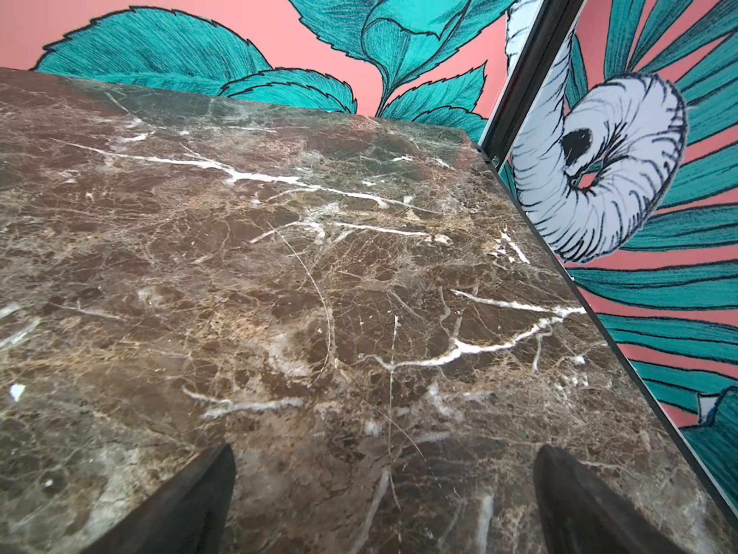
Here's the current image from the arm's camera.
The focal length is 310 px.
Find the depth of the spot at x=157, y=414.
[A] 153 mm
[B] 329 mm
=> A
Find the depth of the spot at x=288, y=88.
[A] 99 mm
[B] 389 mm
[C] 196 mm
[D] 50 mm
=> B
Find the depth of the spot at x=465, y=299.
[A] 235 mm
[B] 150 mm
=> A
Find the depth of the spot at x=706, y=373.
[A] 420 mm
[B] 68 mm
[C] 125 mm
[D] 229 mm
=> D
